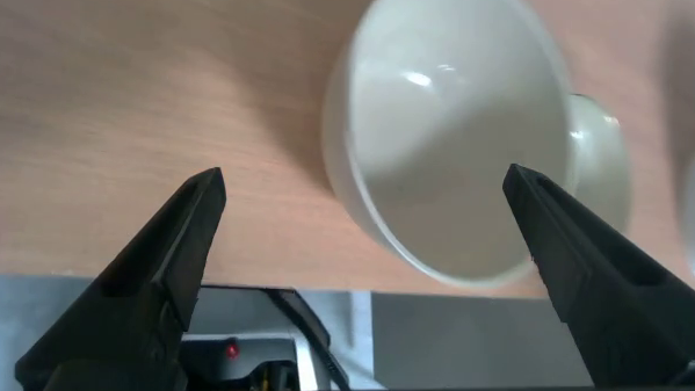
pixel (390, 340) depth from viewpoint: 91.3 cm
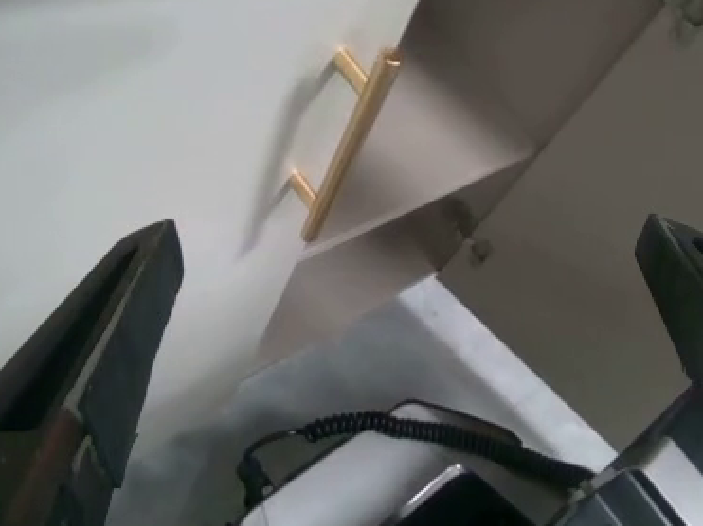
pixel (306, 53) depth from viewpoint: 25.4 cm
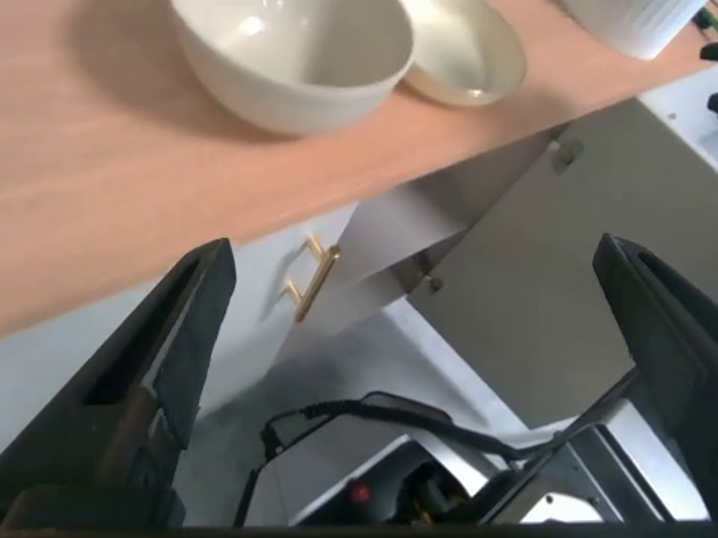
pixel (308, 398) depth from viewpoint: 100.7 cm
